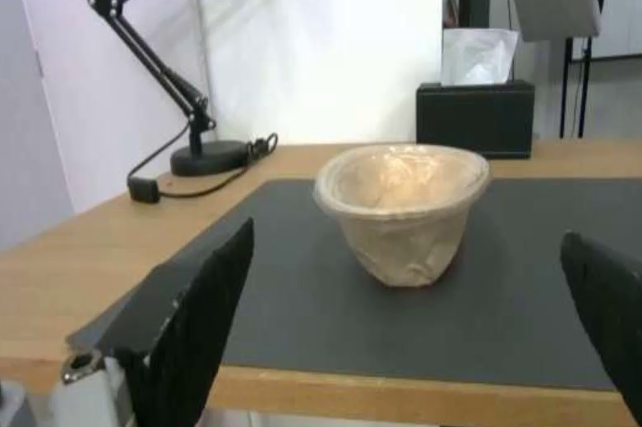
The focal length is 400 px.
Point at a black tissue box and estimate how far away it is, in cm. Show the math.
Location: (483, 119)
Edges: (417, 119), (533, 119)
Apparent span = 533 − 417 = 116 px
Actual span ≈ 19.4 cm
Distance = focal length × actual span ÷ apparent span = 400 × 19.4 ÷ 116 = 66.9 cm
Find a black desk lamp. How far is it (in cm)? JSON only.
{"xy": [201, 158], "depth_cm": 70.9}
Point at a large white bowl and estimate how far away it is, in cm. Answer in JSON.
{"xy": [407, 226], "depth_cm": 27.7}
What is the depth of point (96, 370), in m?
0.07
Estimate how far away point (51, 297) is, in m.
0.38
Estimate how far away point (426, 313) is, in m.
0.32
